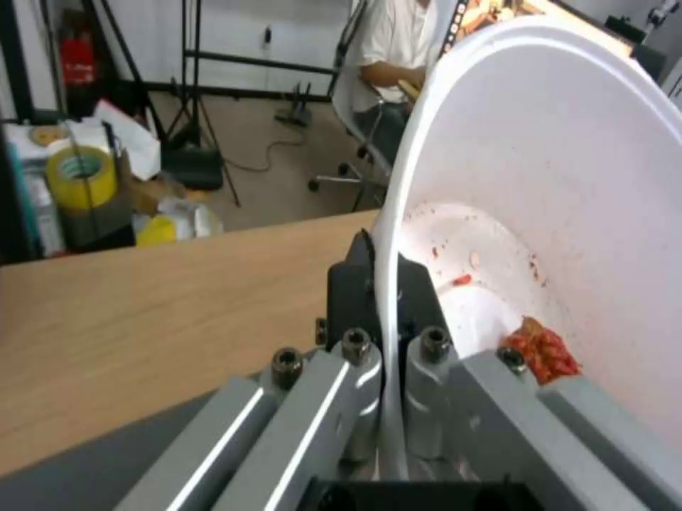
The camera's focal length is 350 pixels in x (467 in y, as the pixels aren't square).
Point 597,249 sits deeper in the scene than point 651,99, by 4 cm.
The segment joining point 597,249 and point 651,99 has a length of 7 cm.
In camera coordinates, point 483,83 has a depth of 18 cm.
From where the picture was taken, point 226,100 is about 292 cm away.
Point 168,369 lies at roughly 49 cm from the camera.
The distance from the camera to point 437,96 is 14 cm.
